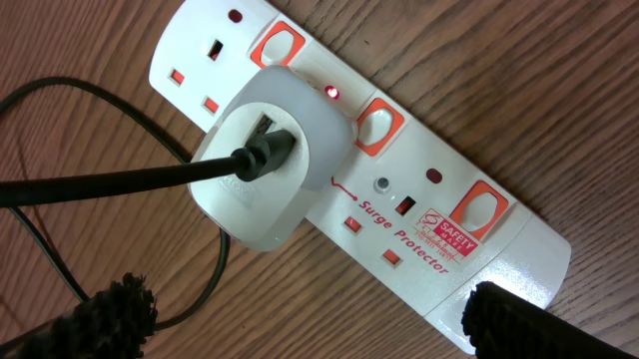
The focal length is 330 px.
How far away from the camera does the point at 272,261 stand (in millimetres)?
193

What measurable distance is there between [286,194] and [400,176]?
50mm

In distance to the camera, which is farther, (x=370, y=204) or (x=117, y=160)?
(x=117, y=160)

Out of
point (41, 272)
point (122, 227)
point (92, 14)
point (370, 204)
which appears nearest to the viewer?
point (370, 204)

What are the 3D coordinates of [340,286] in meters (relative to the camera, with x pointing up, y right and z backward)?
(-0.062, 0.014, -0.184)

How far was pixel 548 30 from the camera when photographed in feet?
0.43

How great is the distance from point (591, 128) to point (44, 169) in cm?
32.5

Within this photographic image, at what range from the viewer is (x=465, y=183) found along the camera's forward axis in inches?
5.18

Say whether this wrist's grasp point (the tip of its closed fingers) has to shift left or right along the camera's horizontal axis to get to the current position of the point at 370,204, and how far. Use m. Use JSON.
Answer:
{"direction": "right", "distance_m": 0.024}

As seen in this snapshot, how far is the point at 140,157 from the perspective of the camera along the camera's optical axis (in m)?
0.20

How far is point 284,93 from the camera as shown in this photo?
4.32 inches

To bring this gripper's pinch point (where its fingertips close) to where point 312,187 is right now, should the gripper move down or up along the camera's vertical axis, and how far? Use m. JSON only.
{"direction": "up", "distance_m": 0.031}

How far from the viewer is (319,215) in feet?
0.50

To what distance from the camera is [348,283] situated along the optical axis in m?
0.18

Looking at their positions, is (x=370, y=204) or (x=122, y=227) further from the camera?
(x=122, y=227)

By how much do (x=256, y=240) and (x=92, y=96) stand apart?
0.16m

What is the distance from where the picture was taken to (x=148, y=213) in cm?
21.2

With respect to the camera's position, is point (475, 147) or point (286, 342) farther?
point (286, 342)

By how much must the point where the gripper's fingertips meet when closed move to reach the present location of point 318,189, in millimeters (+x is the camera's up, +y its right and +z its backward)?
(30, 1, -26)

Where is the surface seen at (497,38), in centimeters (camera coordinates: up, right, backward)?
(5.9, 7.7, -13.7)

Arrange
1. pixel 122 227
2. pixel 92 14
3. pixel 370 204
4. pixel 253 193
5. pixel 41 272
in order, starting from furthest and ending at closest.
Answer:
pixel 41 272
pixel 122 227
pixel 92 14
pixel 370 204
pixel 253 193

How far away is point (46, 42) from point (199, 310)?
20.0 cm

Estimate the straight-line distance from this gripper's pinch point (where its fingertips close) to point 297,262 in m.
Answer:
0.10

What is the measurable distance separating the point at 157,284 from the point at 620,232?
0.26 meters

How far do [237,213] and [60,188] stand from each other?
2.70 inches

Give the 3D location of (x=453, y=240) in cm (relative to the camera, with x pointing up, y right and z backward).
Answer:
(-2.6, 5.7, -13.4)

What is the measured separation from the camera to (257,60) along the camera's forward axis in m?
0.14
